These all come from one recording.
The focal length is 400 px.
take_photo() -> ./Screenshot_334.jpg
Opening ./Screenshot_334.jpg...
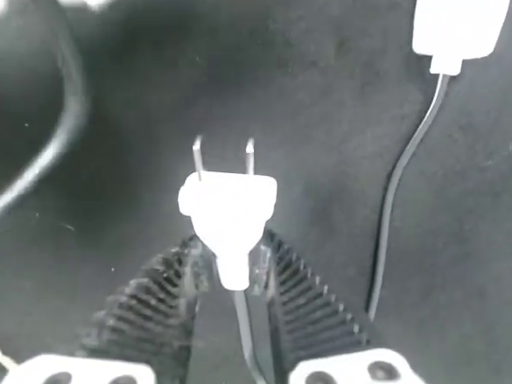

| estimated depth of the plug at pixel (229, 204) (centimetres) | 11.6 |
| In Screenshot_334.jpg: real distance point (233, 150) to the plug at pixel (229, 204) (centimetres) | 7.2 |
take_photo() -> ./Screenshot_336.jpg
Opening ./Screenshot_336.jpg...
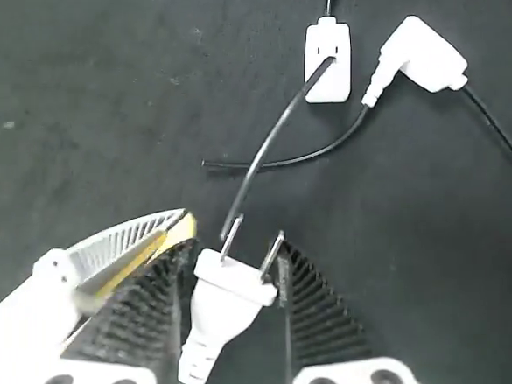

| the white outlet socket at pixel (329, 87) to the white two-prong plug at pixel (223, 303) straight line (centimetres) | 17.9 |
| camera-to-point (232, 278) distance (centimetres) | 11.3 |
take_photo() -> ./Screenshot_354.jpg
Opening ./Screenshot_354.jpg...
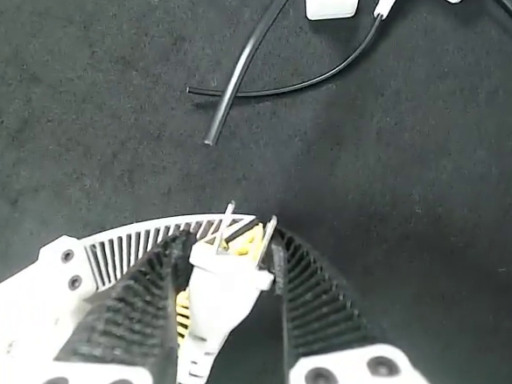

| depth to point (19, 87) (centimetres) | 24.9 |
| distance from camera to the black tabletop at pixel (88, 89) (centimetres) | 24.4 |
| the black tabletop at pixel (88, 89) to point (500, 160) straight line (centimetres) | 24.3 |
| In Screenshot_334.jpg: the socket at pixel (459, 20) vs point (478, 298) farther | point (478, 298) |
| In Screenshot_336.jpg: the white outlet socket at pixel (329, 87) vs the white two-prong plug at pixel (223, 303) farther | white outlet socket |
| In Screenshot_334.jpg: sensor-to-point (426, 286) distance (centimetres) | 20.8 |
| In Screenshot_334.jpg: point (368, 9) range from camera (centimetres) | 16.9 |
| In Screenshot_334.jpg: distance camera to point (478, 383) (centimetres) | 22.7 |
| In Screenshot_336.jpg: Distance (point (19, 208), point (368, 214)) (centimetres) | 25.0 |
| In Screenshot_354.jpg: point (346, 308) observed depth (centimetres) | 9.5 |
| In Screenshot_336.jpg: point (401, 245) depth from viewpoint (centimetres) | 27.0 |
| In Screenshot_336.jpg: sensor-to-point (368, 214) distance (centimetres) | 27.1 |
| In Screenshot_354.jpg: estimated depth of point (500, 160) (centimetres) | 22.0 |
